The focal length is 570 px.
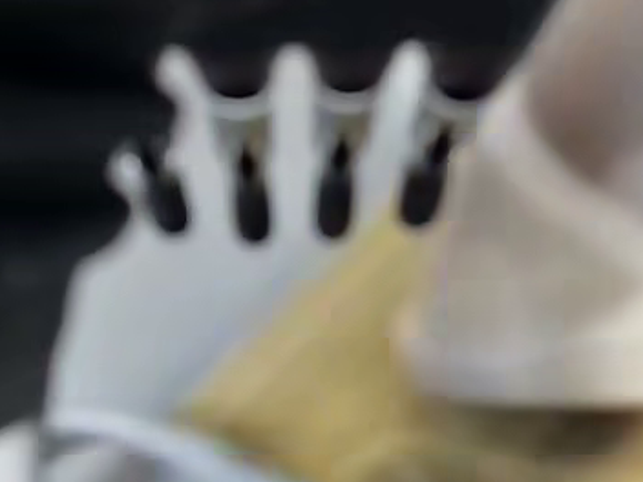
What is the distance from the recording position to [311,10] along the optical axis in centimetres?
7.5

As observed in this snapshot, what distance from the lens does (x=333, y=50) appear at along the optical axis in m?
0.08

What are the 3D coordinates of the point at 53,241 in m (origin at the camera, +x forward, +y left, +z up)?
(0.064, 0.030, 0.000)

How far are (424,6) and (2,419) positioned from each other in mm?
77

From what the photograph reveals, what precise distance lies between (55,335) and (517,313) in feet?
0.43

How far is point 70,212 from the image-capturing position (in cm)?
6.5

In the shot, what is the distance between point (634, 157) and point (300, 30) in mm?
153

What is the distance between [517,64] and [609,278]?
3.20 inches

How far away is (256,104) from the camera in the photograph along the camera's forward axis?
0.11 meters

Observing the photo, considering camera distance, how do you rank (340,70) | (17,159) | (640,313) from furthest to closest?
1. (640,313)
2. (340,70)
3. (17,159)

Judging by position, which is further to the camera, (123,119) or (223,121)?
(223,121)

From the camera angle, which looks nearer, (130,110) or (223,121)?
(130,110)

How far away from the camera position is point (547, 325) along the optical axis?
0.16m

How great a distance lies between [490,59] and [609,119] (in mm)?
126

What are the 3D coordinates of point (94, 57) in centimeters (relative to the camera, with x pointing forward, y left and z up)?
(5.9, 2.2, 1.8)

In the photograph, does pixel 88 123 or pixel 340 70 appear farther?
pixel 340 70

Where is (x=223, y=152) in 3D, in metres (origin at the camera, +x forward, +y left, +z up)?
(0.126, 0.021, 0.018)

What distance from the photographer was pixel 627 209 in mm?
183

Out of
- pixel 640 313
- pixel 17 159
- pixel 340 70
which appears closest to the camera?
pixel 17 159

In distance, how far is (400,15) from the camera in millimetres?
79

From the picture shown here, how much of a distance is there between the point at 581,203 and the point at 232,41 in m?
0.12

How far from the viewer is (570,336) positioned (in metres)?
0.16

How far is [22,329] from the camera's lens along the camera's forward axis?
0.07 metres
